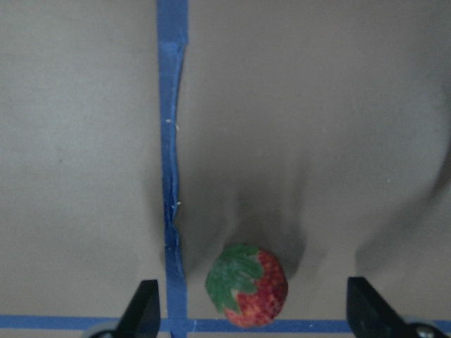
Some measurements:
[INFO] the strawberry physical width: 3.1 centimeters.
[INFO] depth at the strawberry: 12.6 centimeters.
